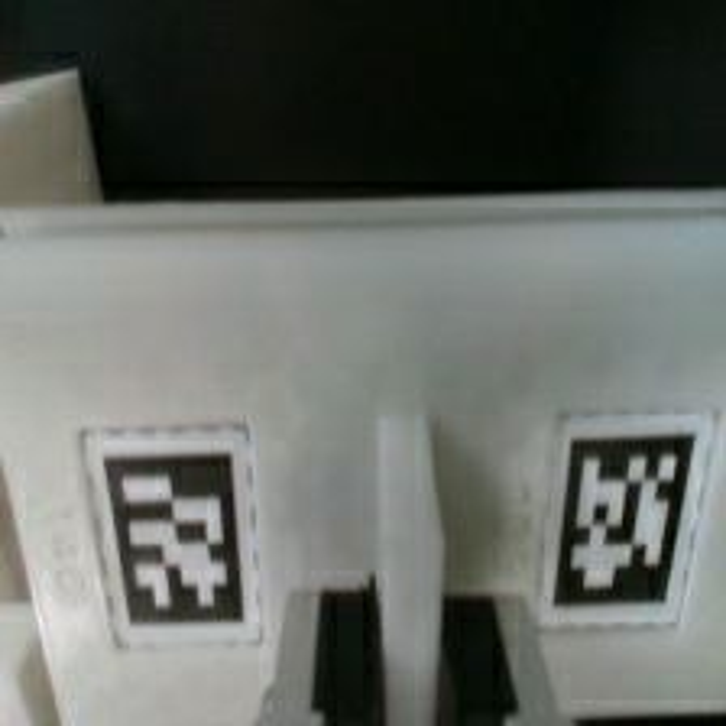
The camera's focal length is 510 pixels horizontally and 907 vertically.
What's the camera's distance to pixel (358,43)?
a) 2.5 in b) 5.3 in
b
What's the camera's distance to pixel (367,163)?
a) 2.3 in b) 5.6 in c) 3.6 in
b
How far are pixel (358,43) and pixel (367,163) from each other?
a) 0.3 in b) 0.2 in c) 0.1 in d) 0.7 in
d
